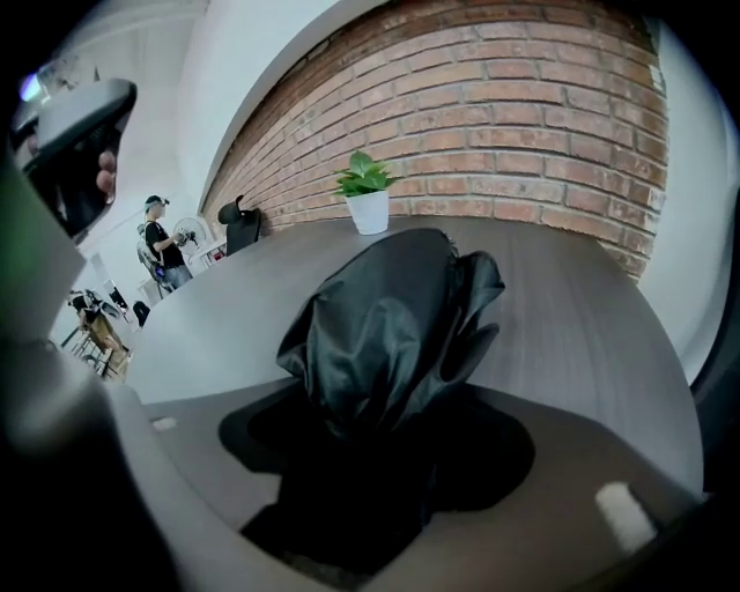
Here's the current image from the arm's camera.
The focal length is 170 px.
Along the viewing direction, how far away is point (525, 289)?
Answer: Maybe 165 millimetres.
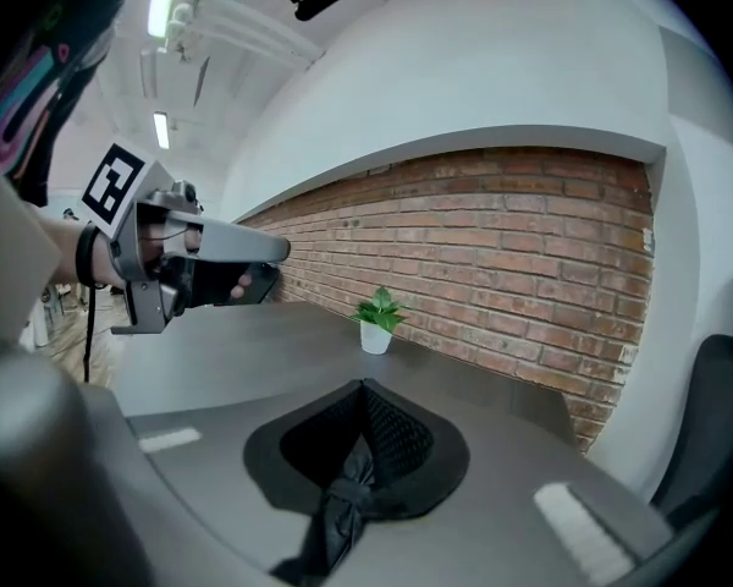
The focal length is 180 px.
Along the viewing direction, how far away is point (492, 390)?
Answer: Maybe 368 millimetres.
